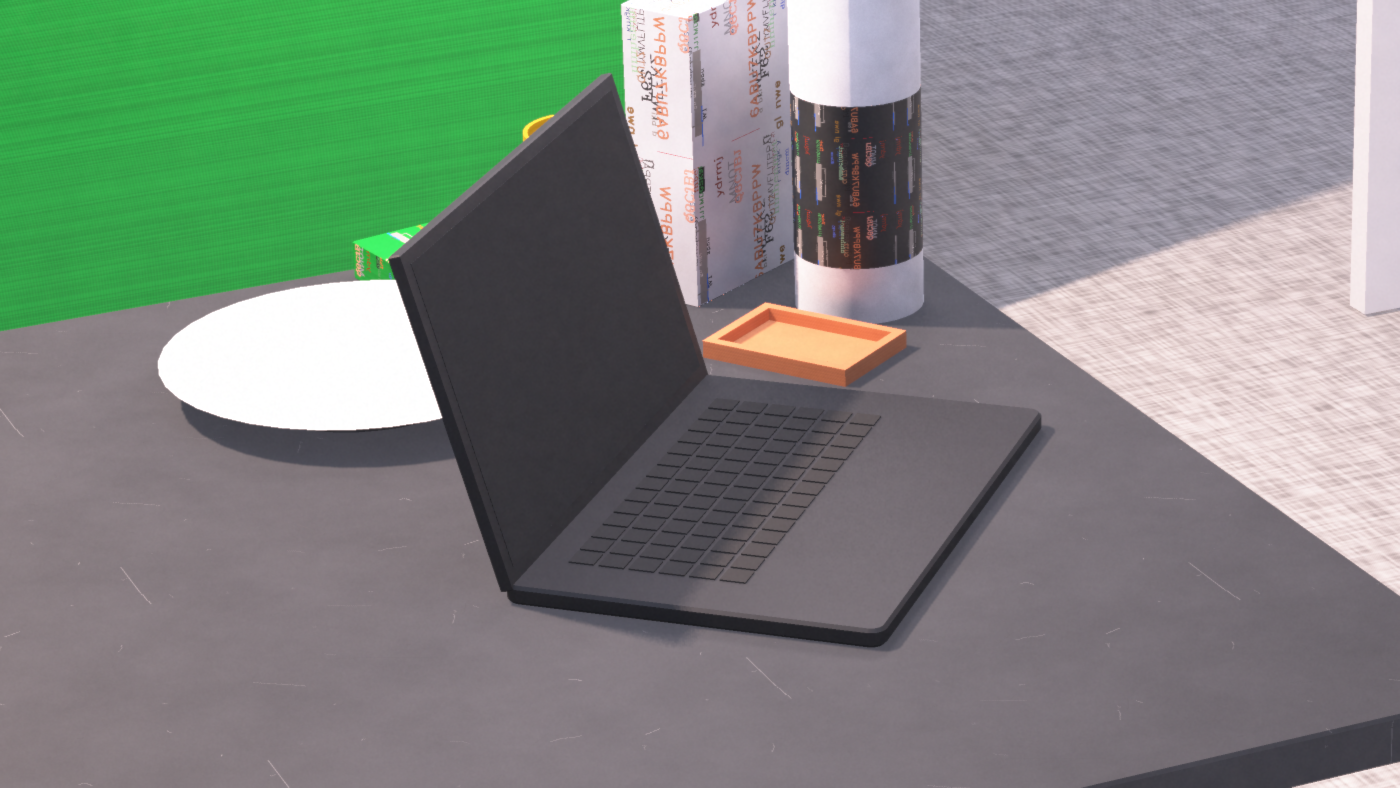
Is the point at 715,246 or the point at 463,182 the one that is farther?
the point at 463,182

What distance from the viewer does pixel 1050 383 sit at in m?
2.930

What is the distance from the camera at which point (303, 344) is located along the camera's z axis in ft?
9.923

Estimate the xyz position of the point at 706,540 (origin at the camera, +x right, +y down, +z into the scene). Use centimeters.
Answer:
(0.4, 8.7, 268.5)

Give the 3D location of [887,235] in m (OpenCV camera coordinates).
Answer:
(0.126, -0.106, 3.018)

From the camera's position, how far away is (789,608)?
102.15 inches

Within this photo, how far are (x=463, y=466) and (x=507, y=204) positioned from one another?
0.605ft

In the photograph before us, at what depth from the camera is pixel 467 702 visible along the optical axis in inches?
99.28

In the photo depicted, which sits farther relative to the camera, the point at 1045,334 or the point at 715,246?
the point at 1045,334

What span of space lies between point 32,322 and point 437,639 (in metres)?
0.959

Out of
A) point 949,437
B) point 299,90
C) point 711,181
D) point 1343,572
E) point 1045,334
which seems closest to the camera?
point 1343,572

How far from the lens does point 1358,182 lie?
15.574ft

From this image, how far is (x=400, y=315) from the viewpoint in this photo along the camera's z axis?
3050mm

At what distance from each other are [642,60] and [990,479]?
44.8cm

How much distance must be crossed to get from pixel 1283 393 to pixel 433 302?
2.132m

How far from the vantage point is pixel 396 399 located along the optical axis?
9.615ft

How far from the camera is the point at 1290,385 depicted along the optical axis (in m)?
4.618
